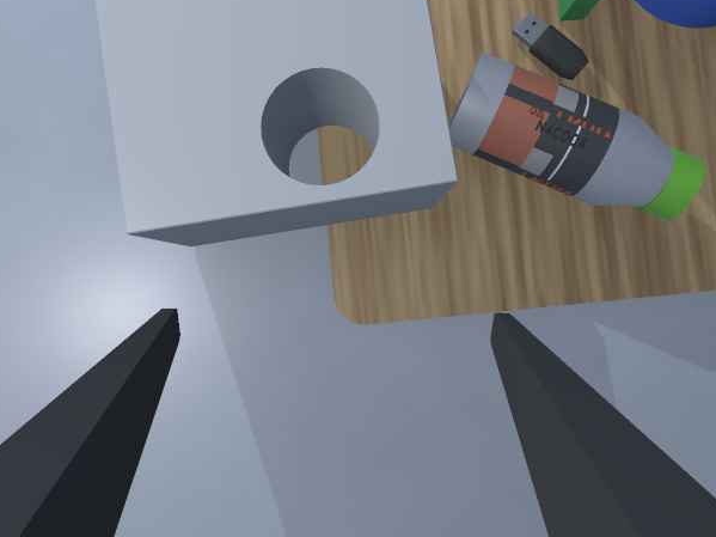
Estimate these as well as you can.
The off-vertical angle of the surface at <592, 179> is 41°.
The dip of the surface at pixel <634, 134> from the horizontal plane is 18°.
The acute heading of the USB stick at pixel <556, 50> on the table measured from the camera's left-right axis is 41°.
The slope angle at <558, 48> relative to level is 1°.
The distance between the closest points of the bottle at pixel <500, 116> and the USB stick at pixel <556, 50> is 0.017 m.
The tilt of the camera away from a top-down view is 1°.
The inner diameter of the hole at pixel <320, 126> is 0.043 m.
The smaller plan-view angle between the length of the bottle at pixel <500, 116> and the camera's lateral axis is 24°.
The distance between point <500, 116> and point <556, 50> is 0.062 m.
